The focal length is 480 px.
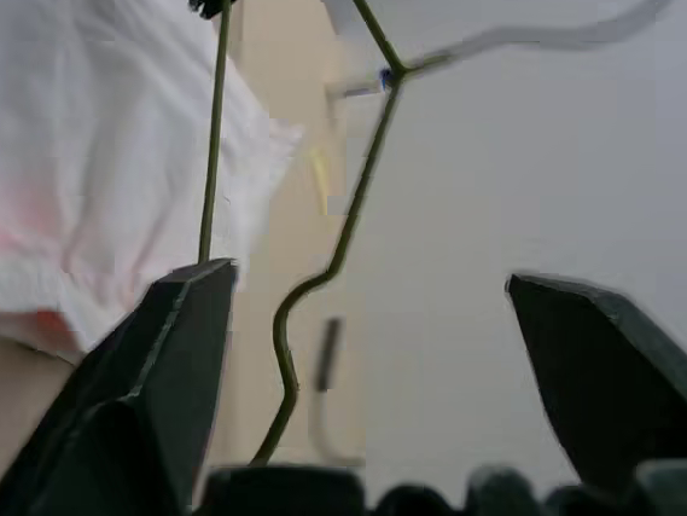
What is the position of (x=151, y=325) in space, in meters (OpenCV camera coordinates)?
(-0.027, 0.010, 0.067)

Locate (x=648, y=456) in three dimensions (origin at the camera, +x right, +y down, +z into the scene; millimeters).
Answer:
(41, 27, 64)

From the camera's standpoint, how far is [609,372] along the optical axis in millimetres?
70

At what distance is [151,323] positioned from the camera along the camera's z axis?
6.8 centimetres

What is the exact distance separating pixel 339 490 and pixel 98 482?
0.03 metres

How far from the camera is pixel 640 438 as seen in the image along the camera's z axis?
0.07 meters

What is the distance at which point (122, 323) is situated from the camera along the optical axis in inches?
2.73

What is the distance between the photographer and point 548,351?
0.284ft

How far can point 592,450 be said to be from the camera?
2.92 inches

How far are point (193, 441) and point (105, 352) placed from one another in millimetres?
20

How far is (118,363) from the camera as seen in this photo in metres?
0.06

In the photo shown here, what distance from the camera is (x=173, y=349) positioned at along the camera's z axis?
0.07 metres

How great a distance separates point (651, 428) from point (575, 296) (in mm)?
22

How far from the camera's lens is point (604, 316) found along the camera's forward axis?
7.1cm

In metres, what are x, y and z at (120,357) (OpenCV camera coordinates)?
(-0.029, 0.013, 0.062)
